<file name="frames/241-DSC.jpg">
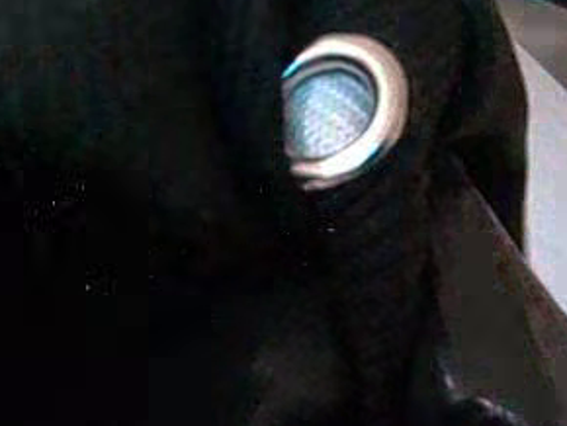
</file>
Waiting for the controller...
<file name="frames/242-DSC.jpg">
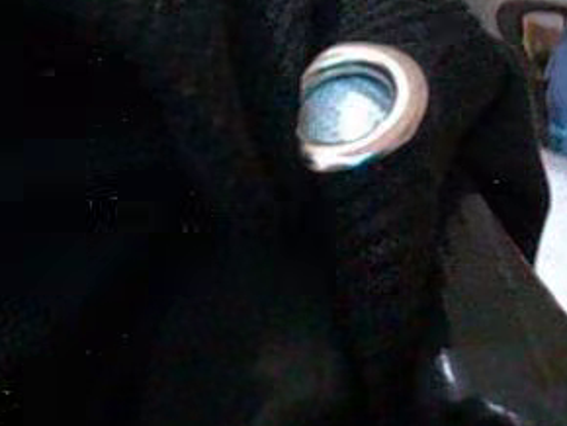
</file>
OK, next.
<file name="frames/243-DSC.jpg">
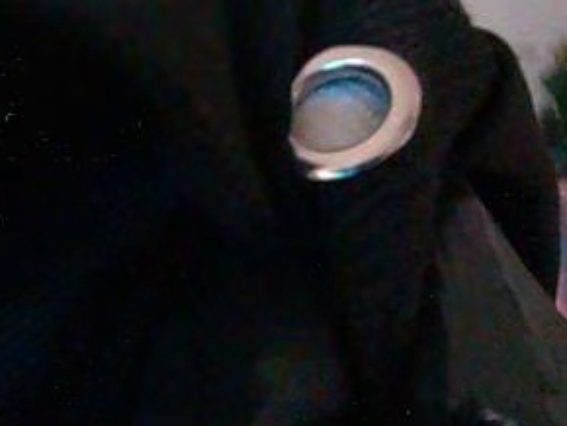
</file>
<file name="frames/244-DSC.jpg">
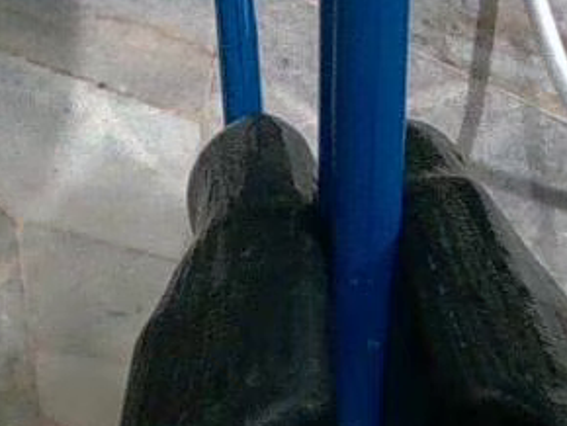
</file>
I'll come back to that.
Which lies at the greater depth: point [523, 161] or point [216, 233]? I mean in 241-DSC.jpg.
point [523, 161]
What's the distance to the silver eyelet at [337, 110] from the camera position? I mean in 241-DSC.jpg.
6.7 cm
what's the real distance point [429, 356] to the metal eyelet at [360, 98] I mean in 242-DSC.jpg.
2.3 cm
